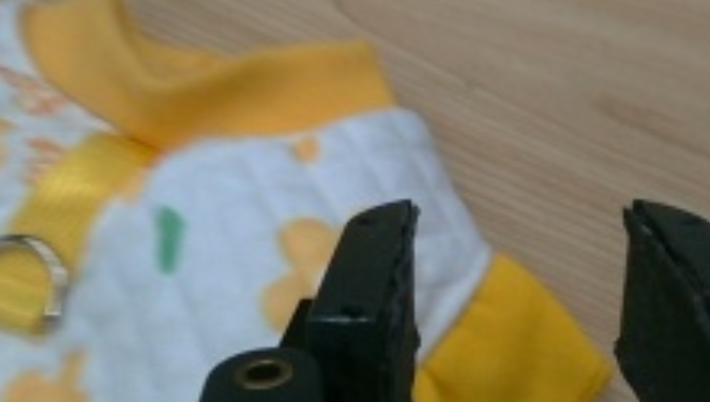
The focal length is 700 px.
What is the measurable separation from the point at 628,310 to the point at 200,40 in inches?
6.55

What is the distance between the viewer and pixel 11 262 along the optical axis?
16.5cm

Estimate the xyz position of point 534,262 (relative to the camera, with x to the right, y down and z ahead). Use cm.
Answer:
(4.2, 1.4, 15.8)

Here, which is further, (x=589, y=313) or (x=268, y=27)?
(x=268, y=27)

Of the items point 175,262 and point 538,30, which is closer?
point 175,262

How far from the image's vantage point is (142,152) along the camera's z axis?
0.178m

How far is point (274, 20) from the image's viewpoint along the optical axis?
224 mm

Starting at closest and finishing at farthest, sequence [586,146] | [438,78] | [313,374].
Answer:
[313,374], [586,146], [438,78]

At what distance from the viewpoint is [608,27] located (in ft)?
0.655

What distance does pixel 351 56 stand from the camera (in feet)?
0.593

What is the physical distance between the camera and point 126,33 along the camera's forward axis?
0.201m

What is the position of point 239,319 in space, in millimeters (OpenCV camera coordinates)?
(-20, 22, 132)

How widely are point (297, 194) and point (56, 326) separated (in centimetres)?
5.8

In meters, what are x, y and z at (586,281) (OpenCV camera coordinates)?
(0.053, 0.018, 0.153)

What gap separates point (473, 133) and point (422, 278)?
62 millimetres

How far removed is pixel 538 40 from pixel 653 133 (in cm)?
4.7

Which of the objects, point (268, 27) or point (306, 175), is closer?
point (306, 175)

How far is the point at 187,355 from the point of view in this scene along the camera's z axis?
0.136 metres

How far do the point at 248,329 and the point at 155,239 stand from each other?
39 mm

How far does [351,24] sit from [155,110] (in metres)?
0.067

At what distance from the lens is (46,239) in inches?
6.52

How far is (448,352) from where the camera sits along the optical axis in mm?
136

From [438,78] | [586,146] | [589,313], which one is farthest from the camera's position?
[438,78]
